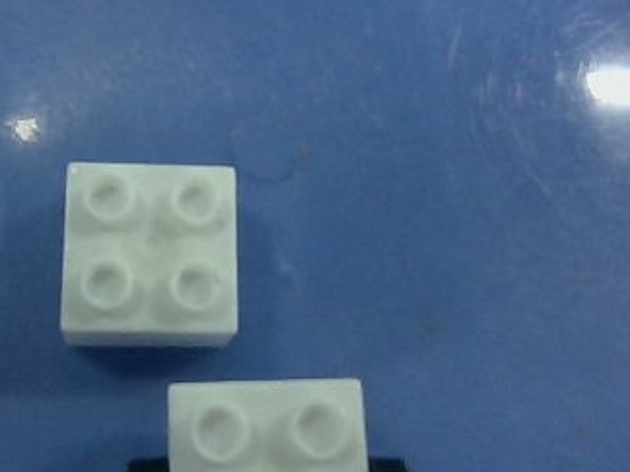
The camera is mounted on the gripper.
[request] I'd like the distance from the camera to pixel [236, 41].
[reply] 7.9 inches
[request] please estimate depth for the tray floor at [450, 16]
[reply] 8.4 inches
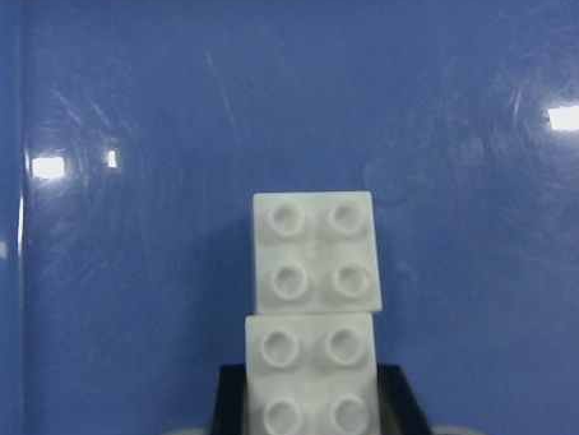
[request] I'd like the distance from the camera to pixel [536, 379].
[reply] 6.8 inches
[request] please estimate depth for the blue tray at [112, 74]
[reply] 7.2 inches
